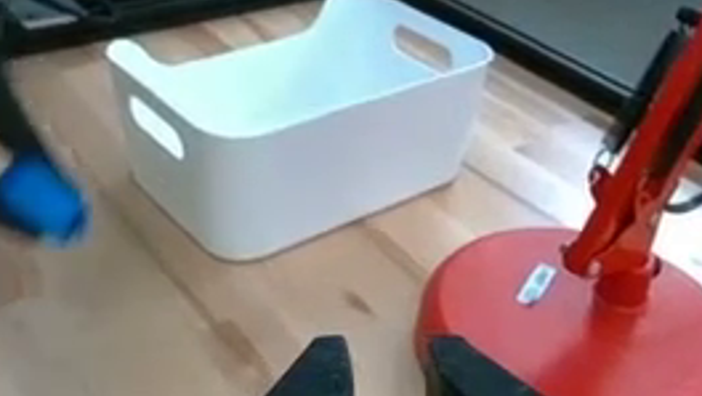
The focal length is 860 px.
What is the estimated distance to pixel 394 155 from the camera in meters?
0.489

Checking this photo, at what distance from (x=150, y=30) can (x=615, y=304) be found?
0.458 meters

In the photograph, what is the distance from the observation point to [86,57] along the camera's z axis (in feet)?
2.185

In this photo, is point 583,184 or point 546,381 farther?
point 583,184

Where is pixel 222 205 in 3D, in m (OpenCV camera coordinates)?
(-0.067, 0.004, 0.448)

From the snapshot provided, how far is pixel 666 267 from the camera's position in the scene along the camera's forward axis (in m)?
0.436

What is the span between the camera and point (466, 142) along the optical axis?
0.529 metres

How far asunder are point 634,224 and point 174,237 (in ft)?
0.796

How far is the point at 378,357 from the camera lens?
408 mm

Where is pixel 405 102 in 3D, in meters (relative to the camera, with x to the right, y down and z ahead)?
(0.029, -0.051, 0.471)

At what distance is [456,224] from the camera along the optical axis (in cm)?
50.3

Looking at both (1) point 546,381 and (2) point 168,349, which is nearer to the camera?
(1) point 546,381

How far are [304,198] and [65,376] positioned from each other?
0.152 meters

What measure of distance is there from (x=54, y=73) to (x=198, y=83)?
171 millimetres

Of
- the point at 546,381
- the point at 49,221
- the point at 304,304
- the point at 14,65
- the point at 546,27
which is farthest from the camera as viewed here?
the point at 546,27

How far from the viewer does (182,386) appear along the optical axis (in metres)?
0.383

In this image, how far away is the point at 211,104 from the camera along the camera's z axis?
1.768ft

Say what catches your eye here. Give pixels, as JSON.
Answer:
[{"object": "bin", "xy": [304, 115]}]
